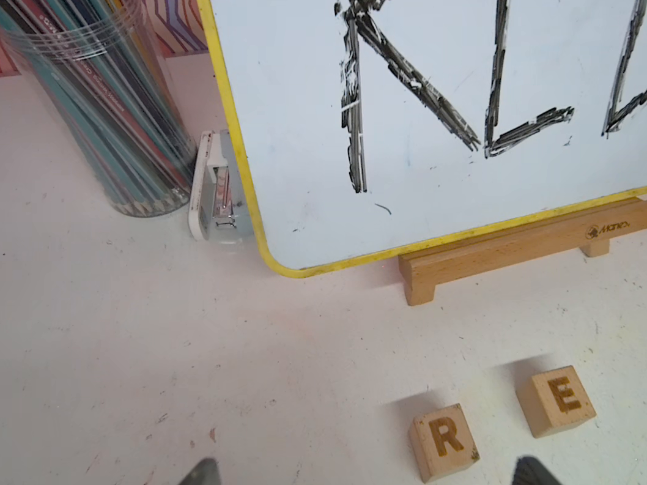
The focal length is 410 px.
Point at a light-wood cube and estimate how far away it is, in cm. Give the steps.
Position in the image: (439, 433)
Edges: (414, 452), (470, 432)
Size in pixels = sqrt((470 - 414)^2 + (452 - 432)^2) = 59 px
Actual size ≈ 3.3 cm
Distance = focal length * actual size / size in pixels = 410 * 3.3 / 59 = 22.9 cm
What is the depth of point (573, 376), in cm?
25.0
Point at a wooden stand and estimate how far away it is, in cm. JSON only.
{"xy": [586, 229], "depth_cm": 28.3}
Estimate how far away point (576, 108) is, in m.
0.26
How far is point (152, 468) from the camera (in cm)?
24.1
